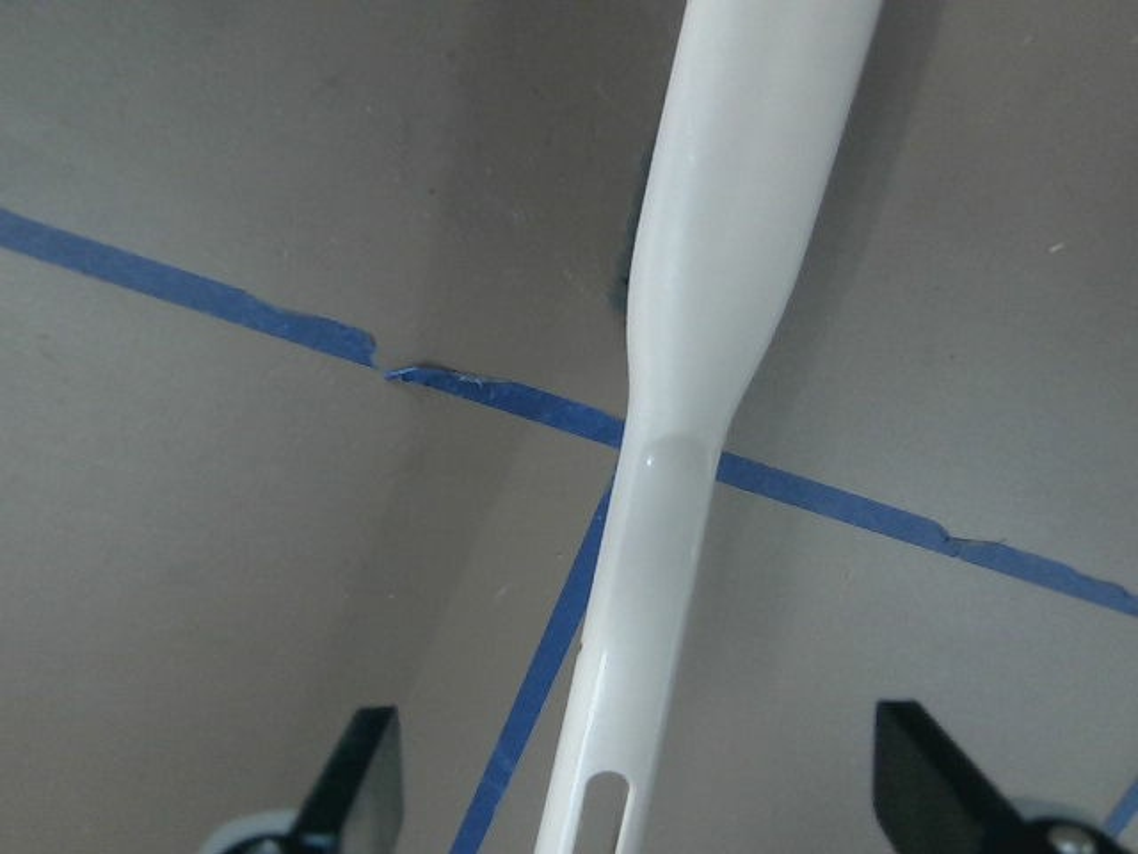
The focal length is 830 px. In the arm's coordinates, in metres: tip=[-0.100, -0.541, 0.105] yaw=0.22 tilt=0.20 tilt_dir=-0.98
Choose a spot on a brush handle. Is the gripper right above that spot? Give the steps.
Brush handle: pixel (765, 72)
Spot straight below the gripper: (617, 650)
Error right in the image ≈ 0.035 m
Error up in the image ≈ 0.122 m
Image right, in the arm's axes = (cos(yaw), sin(yaw)) = (cos(0.22), sin(0.22)) = (0.976, 0.218)
Image up, in the arm's axes = (-sin(yaw), cos(yaw)) = (-0.218, 0.976)
Move = error right × image right + error up × image up = 0.035 × (0.976, 0.218) + 0.122 × (-0.218, 0.976) = (0.008, 0.127) m
Goal = tip + move = (-0.100, -0.541) + (0.008, 0.127) = (-0.092, -0.414) m
Distance to move = √(0.008² + 0.127²) = 0.127 m
Lined up (within 0.02 m)? 0.127 ≥ 0.02, so no
